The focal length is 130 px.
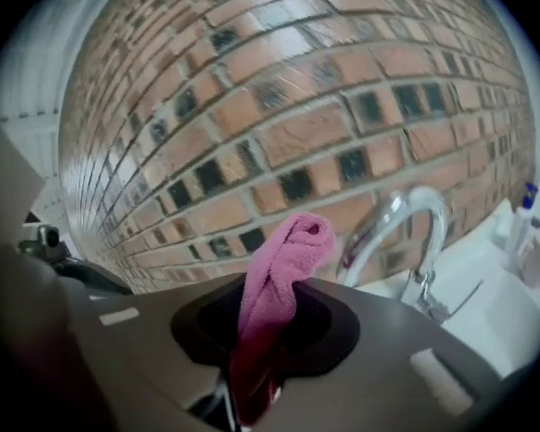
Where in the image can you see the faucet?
(438, 219)

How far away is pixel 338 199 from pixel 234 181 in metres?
0.146

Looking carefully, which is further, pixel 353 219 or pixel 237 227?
pixel 237 227

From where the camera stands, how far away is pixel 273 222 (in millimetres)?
202

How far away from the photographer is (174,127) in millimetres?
159

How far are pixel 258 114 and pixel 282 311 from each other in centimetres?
19.8

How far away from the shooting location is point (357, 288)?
22.9 centimetres

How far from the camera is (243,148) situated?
6.39 inches

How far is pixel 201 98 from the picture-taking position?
13.8cm

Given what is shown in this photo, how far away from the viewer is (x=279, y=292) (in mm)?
77

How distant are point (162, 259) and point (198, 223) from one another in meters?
0.224

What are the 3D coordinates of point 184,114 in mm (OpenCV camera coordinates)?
(-127, -150, 149)

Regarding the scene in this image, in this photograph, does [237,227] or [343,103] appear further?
[237,227]

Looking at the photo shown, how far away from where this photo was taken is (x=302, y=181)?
0.556 feet

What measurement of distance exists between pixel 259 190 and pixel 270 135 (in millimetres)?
74

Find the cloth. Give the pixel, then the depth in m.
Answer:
[290, 252], 0.087 m

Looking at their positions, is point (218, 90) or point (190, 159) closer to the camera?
point (218, 90)

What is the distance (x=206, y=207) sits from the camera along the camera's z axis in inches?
8.29

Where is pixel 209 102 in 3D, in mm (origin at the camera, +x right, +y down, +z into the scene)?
(-82, -154, 140)
